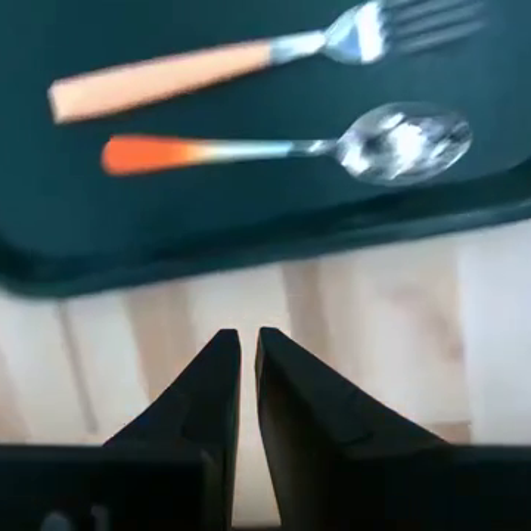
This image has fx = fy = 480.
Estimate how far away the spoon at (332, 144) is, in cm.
23.8
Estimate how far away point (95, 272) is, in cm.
26.4
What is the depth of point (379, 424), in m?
0.06
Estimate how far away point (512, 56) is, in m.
0.21
